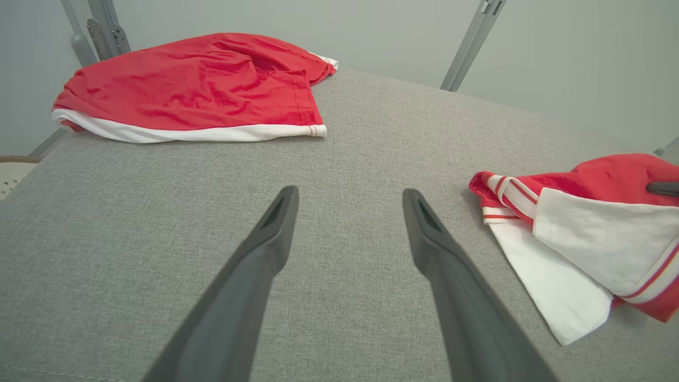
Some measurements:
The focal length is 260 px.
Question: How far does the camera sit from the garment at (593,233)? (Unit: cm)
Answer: 22 cm.

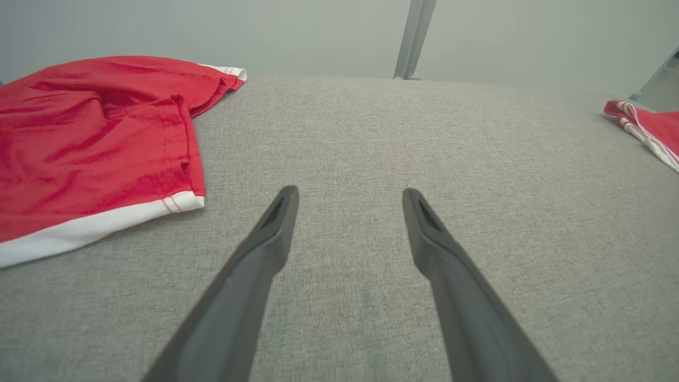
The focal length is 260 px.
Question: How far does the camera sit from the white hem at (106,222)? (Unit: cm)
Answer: 15 cm.

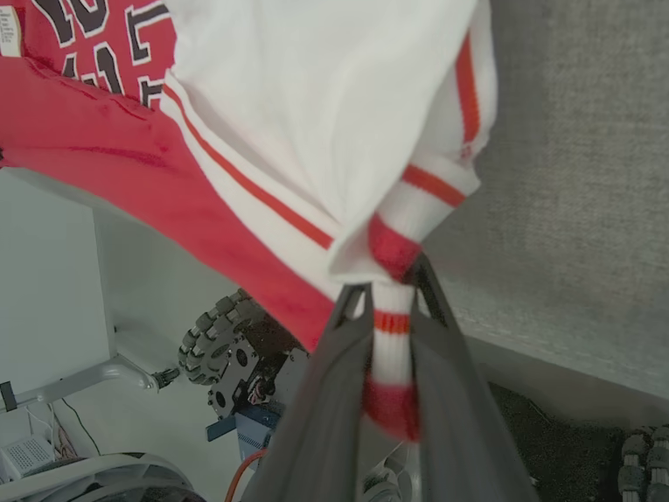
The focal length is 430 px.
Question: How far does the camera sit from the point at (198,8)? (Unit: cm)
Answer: 14 cm.

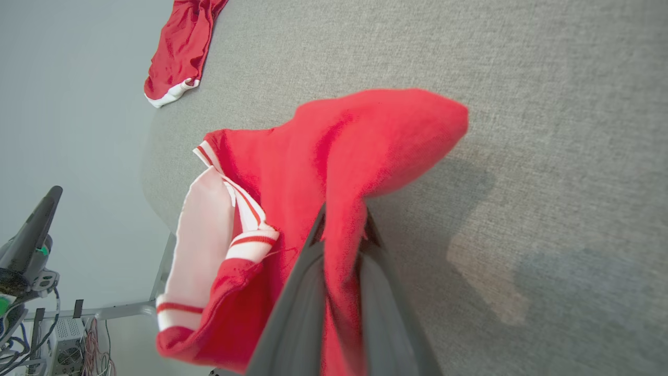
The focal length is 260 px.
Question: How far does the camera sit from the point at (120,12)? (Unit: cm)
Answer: 68 cm.

